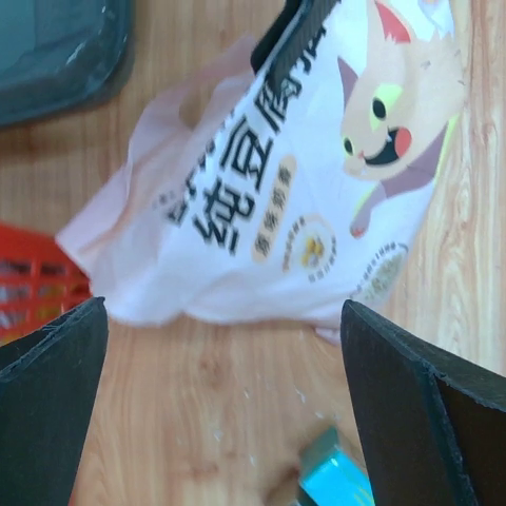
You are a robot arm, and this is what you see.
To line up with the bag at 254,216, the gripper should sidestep right.
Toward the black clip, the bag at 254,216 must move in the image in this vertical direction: up.
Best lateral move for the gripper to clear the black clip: left.
